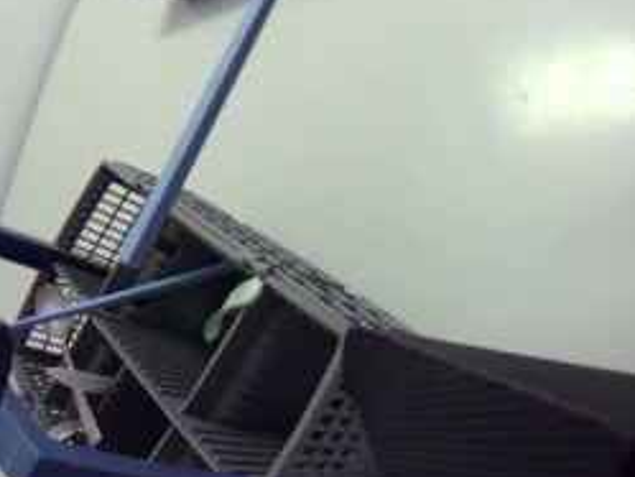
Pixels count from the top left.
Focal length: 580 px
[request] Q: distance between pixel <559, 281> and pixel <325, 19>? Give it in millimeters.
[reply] 277 mm.
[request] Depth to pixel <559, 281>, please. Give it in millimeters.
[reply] 278 mm.
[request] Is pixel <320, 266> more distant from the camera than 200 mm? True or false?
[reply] True.
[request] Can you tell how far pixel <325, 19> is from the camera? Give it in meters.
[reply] 0.438 m.
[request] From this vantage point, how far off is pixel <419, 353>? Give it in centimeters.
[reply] 8.8 cm.
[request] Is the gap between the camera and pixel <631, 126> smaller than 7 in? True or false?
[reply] False.
